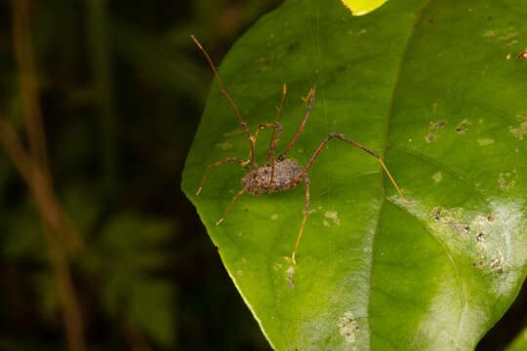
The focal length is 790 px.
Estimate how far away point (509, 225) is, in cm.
5.8
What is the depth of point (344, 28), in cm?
6.8
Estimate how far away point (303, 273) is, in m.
0.06
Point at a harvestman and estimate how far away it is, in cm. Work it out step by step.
Position in the image: (278, 166)
Edge pixels: (190, 35), (411, 203)
Size in the image = sqrt((411 - 190)^2 + (203 - 35)^2) = 278 px
Actual size: about 2.5 cm
Depth = focal length * actual size / size in the image = 790 * 2.5 / 278 = 7.1 cm
